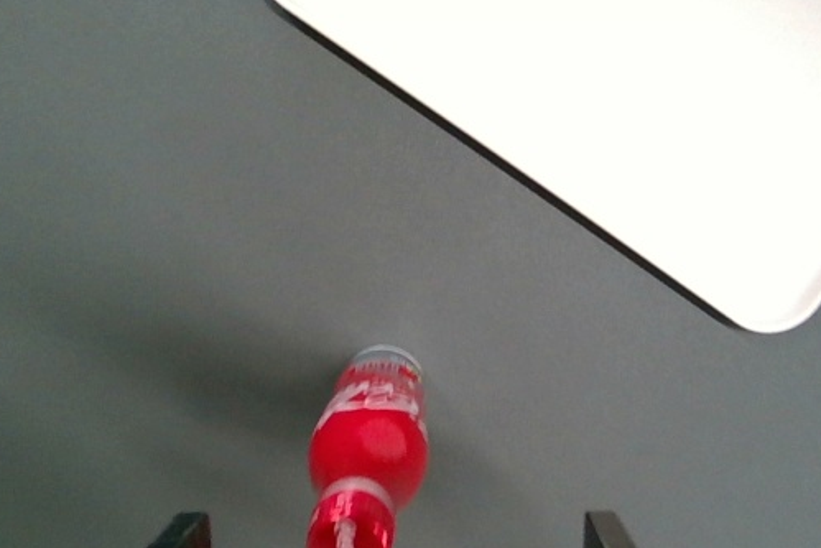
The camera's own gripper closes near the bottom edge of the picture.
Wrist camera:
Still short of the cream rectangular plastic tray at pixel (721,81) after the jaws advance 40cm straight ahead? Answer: no
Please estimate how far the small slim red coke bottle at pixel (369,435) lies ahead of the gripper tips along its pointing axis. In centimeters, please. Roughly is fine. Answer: 8cm
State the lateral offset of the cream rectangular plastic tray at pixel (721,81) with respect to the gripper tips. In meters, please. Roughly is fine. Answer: right: 0.17m
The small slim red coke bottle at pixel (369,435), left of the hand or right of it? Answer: left
